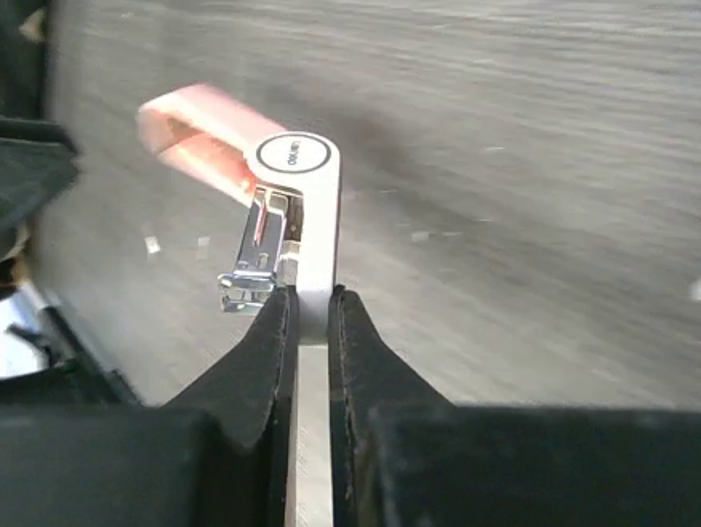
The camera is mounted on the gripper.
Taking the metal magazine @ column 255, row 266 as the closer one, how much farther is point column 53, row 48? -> 284 millimeters.
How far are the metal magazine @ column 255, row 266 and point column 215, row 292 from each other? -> 150 millimeters.
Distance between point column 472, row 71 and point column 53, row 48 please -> 374 millimeters.
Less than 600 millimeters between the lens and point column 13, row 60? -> Yes.
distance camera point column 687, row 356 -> 136 millimeters.
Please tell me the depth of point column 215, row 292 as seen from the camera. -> 290 millimeters.
